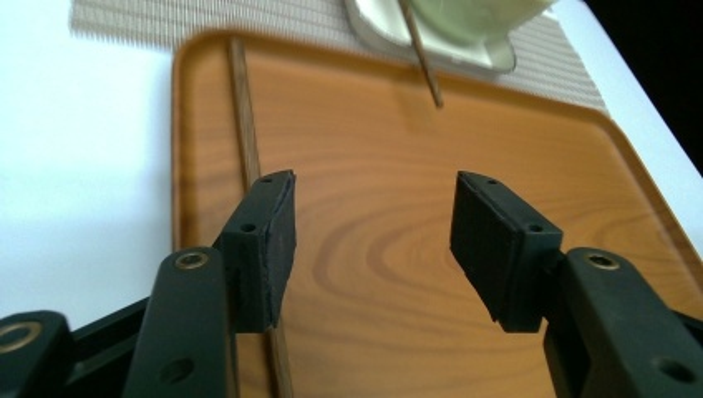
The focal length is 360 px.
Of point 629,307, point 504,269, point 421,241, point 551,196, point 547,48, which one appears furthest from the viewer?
point 547,48

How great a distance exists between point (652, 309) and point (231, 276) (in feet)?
0.250

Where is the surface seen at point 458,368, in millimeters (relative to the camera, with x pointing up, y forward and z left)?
(-74, 156, -46)

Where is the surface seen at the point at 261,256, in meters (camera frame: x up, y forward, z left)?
(-0.012, 0.075, 0.019)

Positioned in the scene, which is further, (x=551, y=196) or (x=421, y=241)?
(x=551, y=196)

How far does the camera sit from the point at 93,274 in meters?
0.117

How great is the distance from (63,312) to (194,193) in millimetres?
55

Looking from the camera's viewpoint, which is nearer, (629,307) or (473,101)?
(629,307)

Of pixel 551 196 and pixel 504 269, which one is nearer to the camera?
pixel 504 269

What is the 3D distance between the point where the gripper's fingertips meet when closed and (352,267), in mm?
51

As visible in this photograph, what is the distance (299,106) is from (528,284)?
5.35 inches

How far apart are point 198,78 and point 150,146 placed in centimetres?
4.1

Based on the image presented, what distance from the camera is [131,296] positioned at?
11.9 cm

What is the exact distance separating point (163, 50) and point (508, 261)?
0.563 feet

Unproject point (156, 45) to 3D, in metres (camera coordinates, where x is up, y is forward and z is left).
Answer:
(0.071, 0.166, 0.091)

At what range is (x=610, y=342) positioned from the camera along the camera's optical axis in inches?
2.04

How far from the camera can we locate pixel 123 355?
0.062 meters

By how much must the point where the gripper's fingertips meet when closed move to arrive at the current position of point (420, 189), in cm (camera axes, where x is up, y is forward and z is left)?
(0.7, 8.1, -2.7)

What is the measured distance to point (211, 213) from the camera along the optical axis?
13.9 cm

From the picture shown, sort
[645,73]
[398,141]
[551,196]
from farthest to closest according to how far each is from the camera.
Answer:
[645,73] > [551,196] > [398,141]

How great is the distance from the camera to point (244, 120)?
0.525ft

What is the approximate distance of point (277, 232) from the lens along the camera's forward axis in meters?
0.084

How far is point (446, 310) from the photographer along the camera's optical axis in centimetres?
16.6

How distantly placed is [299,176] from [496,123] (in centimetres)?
16.6

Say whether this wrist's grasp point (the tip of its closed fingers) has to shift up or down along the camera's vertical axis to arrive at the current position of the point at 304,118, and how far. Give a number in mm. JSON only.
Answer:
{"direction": "up", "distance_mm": 42}

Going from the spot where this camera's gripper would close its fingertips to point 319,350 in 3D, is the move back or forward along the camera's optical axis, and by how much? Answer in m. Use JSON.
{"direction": "forward", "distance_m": 0.021}

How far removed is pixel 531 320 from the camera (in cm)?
8.2
